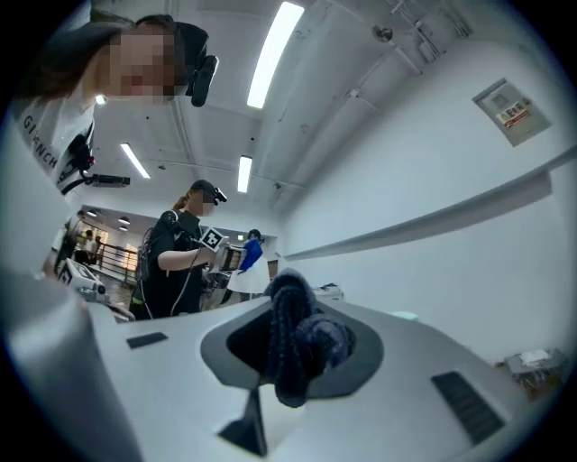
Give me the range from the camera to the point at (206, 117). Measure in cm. About 186.9 cm
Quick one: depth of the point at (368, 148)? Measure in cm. About 155.7 cm
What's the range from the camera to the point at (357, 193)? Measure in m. About 1.722 m
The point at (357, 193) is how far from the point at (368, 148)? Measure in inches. About 25.8 in
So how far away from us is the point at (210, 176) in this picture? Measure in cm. About 344.5 cm
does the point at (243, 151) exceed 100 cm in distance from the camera Yes
